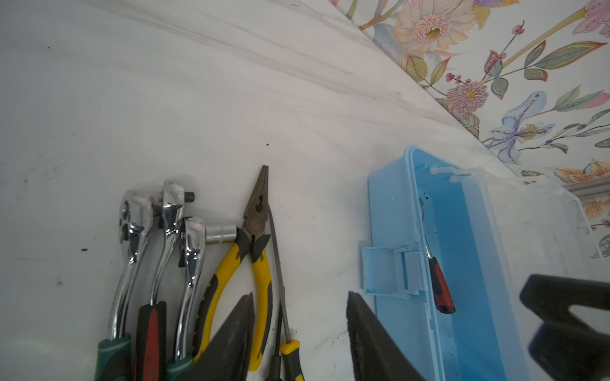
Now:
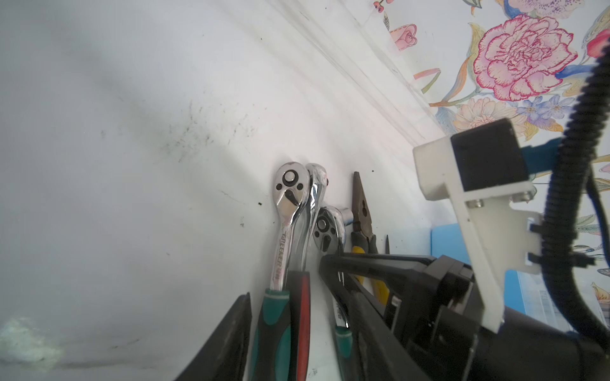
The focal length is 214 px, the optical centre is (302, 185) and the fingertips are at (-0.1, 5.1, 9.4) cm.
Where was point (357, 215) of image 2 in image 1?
[246, 211]
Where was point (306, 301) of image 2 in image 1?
[153, 337]
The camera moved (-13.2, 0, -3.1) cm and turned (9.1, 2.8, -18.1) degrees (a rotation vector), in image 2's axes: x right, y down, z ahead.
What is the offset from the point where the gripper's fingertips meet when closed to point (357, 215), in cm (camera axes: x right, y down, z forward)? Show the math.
Same point in image 1: (246, 211)
Lens distortion: small
Corrected for the turn = (246, 211) rotated by (-9.1, -2.8, 18.1) degrees = (222, 225)
Parallax in x = 222 - 357 = -135 px
Pixels from centre = 222 - 302 = -80 px
Depth = (focal length * move right - pixels from centre * move ahead) / parallax = (214 * (-13.2) - (-80) * (-3.1)) / (-135) = (-2824.8 - 248) / (-135) = -3072.8 / (-135) = 22.8 cm
Right of the camera: about 5.9 cm
Down from the camera: about 3.0 cm
From the fingertips = (right, down, depth) - fingertips = (5.9, 3.0, 22.8) - (-0.1, 5.1, 9.4) = (6.0, -2.1, 13.4) cm
Between the fingers? no
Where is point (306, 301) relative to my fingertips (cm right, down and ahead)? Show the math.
Same point in image 1: (153, 337)
Lens distortion: small
Corrected for the turn = (153, 337) rotated by (-9.1, -2.8, 18.1) degrees = (64, 334)
Parallax in x = 64 - 306 = -242 px
Pixels from centre = 64 - 302 = -238 px
Depth = (focal length * move right - pixels from centre * move ahead) / parallax = (214 * (-13.2) - (-238) * (-3.1)) / (-242) = (-2824.8 - 737.8) / (-242) = -3562.6 / (-242) = 14.7 cm
Right of the camera: about 0.3 cm
Down from the camera: about 7.5 cm
From the fingertips = (right, down, depth) - fingertips = (0.3, 7.5, 14.7) - (-0.1, 5.1, 9.4) = (0.4, 2.4, 5.3) cm
Between the fingers? no
